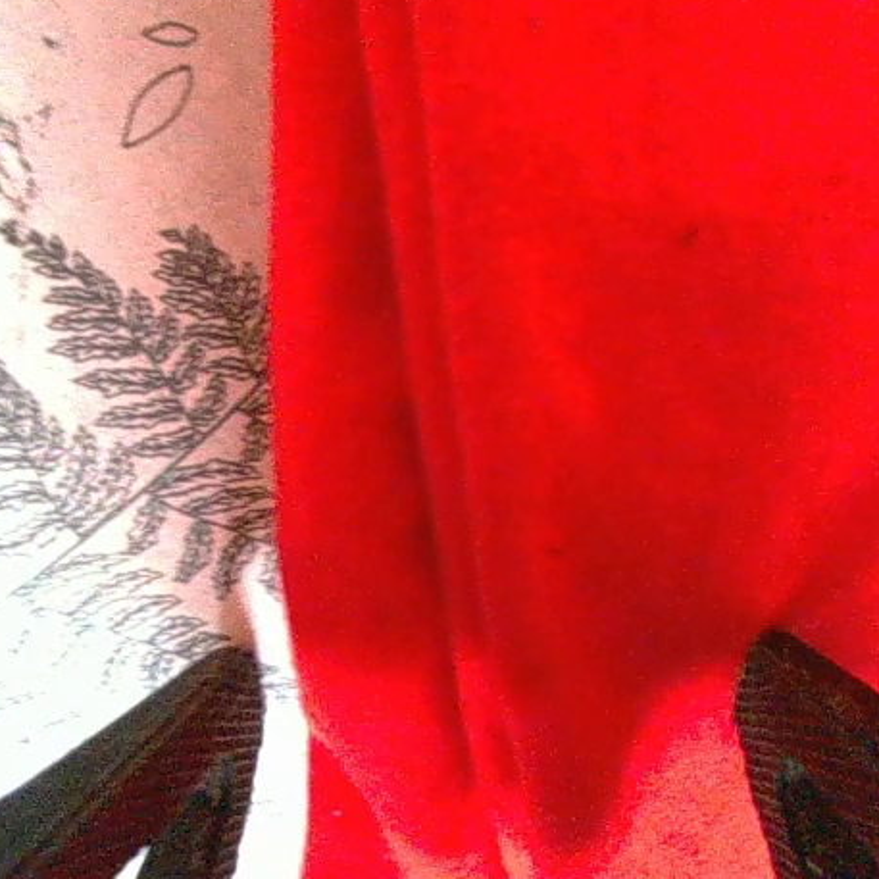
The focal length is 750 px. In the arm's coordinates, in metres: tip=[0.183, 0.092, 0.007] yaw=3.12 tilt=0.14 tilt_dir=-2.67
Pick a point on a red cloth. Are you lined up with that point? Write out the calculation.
Red cloth: at (637, 343)
Spot straight below the gripper: (501, 675)
Error right in the picture ≈ 0.014 m
Error up in the picture ≈ 0.045 m
Picture right, in the arm's axes = (cos(yaw), sin(yaw)) = (cos(3.12), sin(3.12)) = (-1.000, 0.022)
Picture up, in the arm's axes = (-sin(yaw), cos(yaw)) = (-0.022, -1.000)
Move = error right × picture right + error up × picture up = 0.014 × (-1.000, 0.022) + 0.045 × (-0.022, -1.000) = (-0.015, -0.045) m
New position = tip + move = (0.183, 0.092) + (-0.015, -0.045) = (0.168, 0.047) m
Distance to move = √((-0.015)² + (-0.045)²) = 0.047 m
Lined up (within 0.02 m)? 0.047 ≥ 0.02, so no
